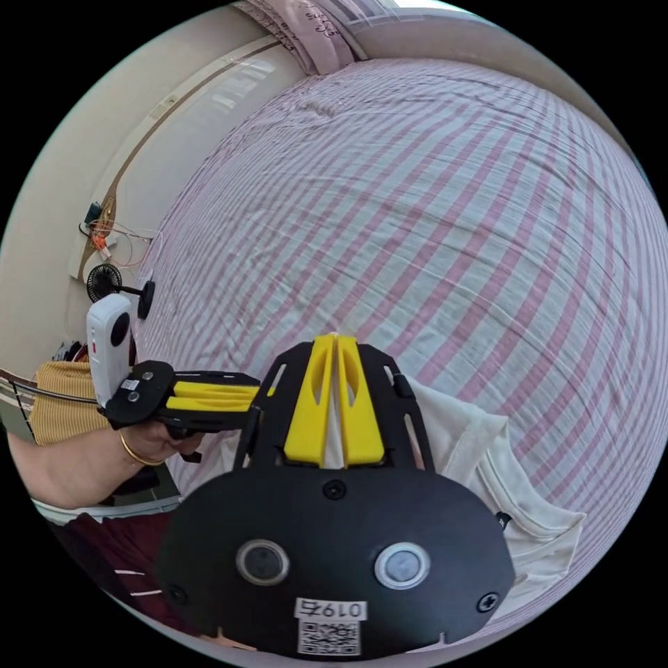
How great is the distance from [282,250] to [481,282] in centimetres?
30.3

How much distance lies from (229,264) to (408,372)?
0.419m

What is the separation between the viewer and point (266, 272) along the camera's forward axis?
0.321 meters

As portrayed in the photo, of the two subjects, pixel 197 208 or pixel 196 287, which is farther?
pixel 197 208

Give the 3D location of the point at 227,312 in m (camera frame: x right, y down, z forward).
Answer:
(-0.223, -0.055, 0.357)

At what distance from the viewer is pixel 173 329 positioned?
1.601ft

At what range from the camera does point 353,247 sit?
0.822 feet

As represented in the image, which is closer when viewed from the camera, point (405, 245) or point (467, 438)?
point (467, 438)

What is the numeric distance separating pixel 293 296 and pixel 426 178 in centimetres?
27.1

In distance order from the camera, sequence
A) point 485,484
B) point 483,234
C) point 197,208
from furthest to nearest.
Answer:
1. point 197,208
2. point 483,234
3. point 485,484

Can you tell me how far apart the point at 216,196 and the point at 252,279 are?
55.6 cm

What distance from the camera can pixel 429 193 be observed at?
20.6cm

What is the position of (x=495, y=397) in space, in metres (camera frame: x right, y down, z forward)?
(0.153, 0.056, 0.146)

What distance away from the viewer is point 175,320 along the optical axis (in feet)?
1.607

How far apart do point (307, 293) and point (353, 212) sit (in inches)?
5.62

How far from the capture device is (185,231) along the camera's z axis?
0.609 m

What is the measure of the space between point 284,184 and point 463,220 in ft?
1.261

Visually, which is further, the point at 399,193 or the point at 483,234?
the point at 399,193

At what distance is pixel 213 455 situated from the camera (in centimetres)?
32.1

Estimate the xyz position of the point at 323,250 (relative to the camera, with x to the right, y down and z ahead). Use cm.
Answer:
(-2.0, -13.1, 27.3)

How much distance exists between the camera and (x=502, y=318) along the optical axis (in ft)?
0.501

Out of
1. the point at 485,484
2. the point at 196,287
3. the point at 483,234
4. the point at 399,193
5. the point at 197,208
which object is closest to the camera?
the point at 485,484

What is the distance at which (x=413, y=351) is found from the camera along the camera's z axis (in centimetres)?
19.6
